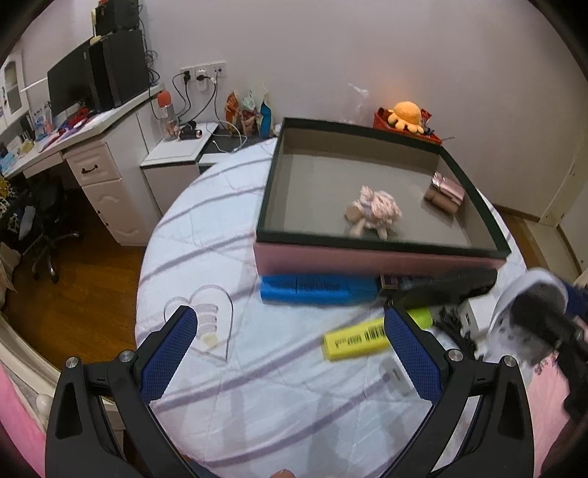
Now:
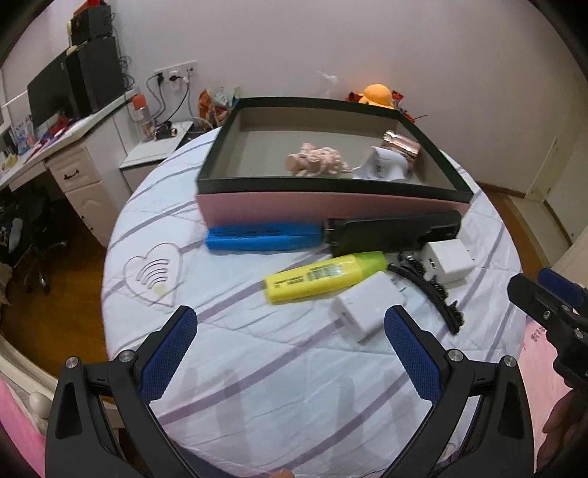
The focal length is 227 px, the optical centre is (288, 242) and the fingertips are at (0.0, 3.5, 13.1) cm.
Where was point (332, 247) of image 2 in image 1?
[385, 304]
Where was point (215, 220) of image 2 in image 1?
[270, 269]
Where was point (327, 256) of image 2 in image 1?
[379, 311]
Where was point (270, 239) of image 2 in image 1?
[327, 294]
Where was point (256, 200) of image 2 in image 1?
[319, 255]
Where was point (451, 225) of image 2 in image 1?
[488, 282]
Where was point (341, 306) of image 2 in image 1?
[392, 363]
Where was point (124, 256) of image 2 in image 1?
[163, 294]
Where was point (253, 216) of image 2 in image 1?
[311, 268]
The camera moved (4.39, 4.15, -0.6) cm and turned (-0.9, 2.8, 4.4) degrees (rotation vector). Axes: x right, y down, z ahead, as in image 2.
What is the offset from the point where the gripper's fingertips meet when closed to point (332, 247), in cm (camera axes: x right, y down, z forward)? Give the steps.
In image 1: (385, 304)
Lens distortion: too large to triangulate
Depth by eye ≈ 19.2 cm
Right of the camera = (x − centre x) × depth / focal length = (332 − 288) × 19.2 / 227 = 3.7 cm
Down from the camera = (y − centre y) × depth / focal length = (247 − 242) × 19.2 / 227 = 0.4 cm
From the fingertips = (right, down, depth) − fingertips = (3.7, 0.4, 19.2) − (0.0, 3.5, 13.1) = (3.7, -3.1, 6.1) cm
Between the fingers? no
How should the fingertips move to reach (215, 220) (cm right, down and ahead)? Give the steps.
In image 1: (270, 269)
Lens distortion: small
Corrected for the turn = (270, 269) rotated by (0.9, -2.8, -4.4) degrees = (261, 267)
Disparity in y = 267 − 220 = 47 px
Pixels from centre = 267 − 242 = 25 px
Depth = (focal length × move down − pixels from centre × move ahead) / disparity = (227 × 4.15 − 25 × (-0.6)) / 47 = (942.05 − (-15)) / 47 = 957.05 / 47 = 20.4 cm
Right of the camera ≈ -6.8 cm
Down from the camera ≈ -2.0 cm
From the fingertips = (right, down, depth) − fingertips = (-6.8, -2.0, 20.4) − (0.0, 3.5, 13.1) = (-6.8, -5.5, 7.3) cm
Between the fingers? no
